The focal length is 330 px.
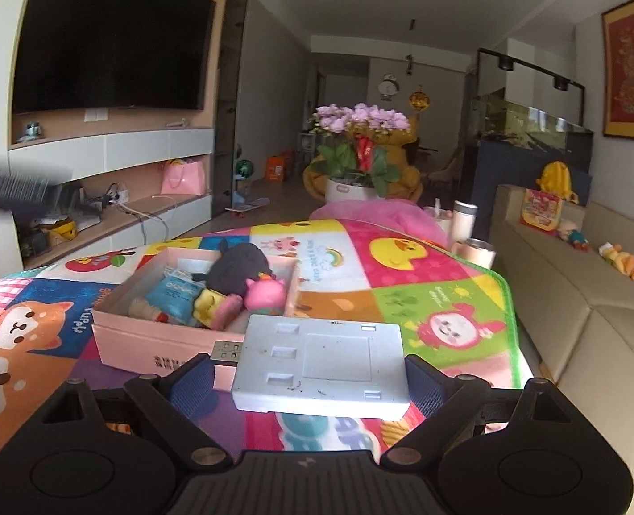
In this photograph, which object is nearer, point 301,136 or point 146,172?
point 146,172

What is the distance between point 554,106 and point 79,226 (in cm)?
394.1

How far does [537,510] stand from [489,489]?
1.1cm

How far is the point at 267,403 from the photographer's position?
0.108 m

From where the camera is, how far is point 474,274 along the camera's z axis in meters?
0.574

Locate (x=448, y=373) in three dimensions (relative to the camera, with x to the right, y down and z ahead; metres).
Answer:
(0.163, 0.139, 0.368)

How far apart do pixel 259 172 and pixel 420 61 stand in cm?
341.0

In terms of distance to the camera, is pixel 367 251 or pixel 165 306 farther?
pixel 367 251

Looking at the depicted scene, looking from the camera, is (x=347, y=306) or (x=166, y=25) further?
(x=166, y=25)

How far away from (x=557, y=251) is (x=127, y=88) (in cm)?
239.7

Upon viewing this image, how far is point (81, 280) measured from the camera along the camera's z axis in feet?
1.481

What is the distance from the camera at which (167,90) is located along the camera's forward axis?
182.1cm

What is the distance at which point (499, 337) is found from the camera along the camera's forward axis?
1.365 feet

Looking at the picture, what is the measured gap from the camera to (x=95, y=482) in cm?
3.8

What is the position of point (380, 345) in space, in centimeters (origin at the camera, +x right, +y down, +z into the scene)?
(2.6, 3.5, 12.9)

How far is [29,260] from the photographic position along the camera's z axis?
1.034 meters

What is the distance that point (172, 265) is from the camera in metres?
0.442

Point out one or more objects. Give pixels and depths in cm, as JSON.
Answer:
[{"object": "colourful cartoon mat", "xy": [413, 287], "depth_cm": 54.1}, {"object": "pink toy", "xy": [266, 296], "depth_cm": 36.0}, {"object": "pink box", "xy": [159, 349], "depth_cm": 27.7}, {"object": "yellow toy", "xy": [208, 307], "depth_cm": 35.0}, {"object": "sofa", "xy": [578, 291], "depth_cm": 93.1}, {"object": "blue packet", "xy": [172, 296], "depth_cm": 36.7}]
